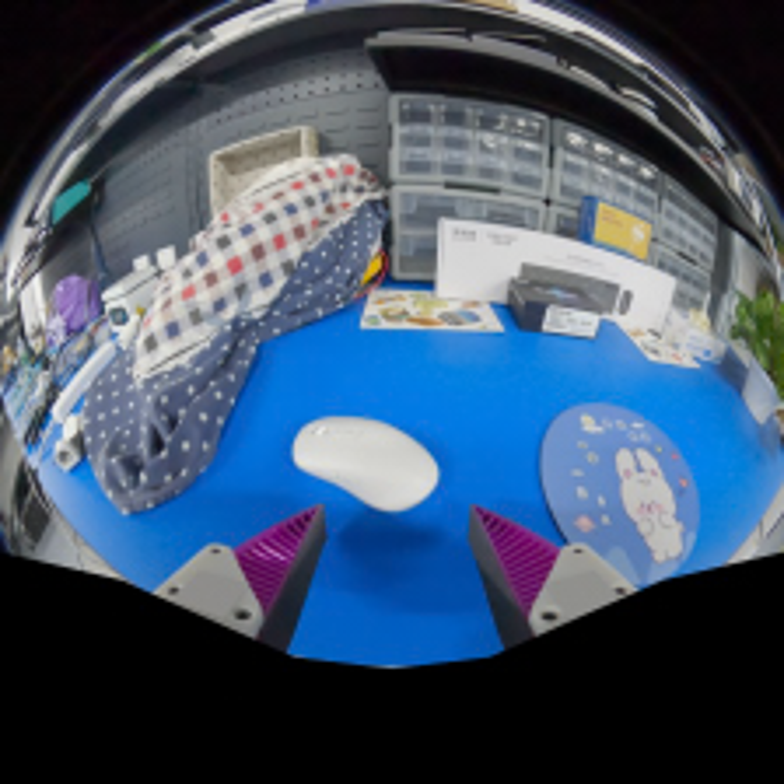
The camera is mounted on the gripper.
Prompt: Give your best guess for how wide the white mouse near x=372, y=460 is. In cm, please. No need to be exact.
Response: 6

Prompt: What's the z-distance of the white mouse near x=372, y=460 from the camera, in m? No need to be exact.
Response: 0.22

